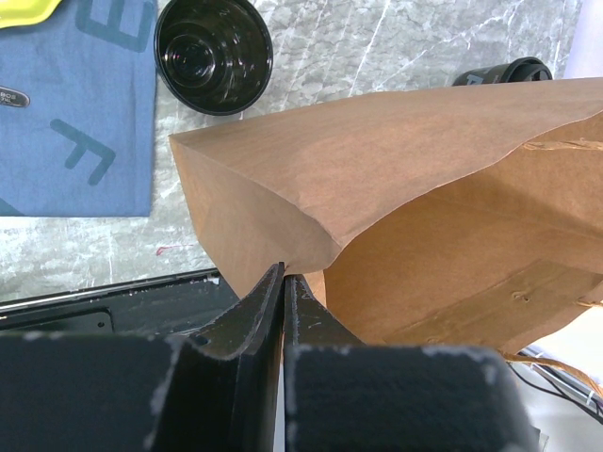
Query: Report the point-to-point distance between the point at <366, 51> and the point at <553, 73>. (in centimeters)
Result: 41.2 cm
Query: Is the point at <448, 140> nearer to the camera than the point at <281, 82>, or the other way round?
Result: the point at <448, 140>
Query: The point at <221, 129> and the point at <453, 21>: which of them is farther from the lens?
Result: the point at <453, 21>
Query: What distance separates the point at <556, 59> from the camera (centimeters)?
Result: 62.1 cm
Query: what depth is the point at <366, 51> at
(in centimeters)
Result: 44.2 cm
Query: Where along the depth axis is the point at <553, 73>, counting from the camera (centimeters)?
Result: 63.3 cm
